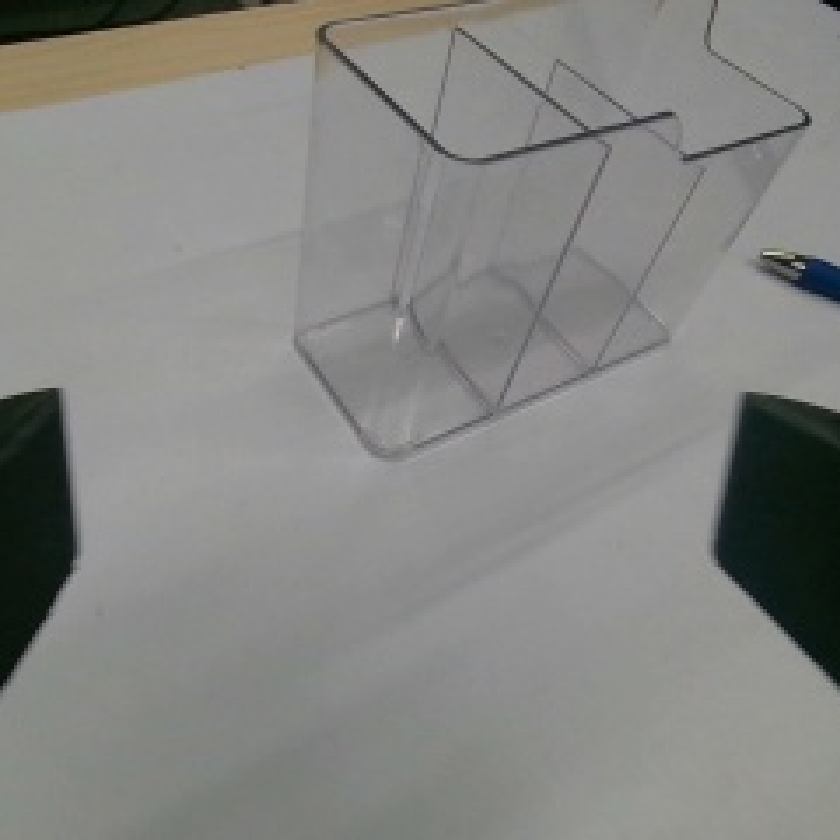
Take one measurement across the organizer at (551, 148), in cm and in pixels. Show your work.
Real span ≈ 12.8 cm
Edge pixels: (306, 229), (736, 229)
Apparent span = 736 − 306 = 430 px
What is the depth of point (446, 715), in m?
0.182
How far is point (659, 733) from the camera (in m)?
0.184
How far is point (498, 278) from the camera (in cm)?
18.1
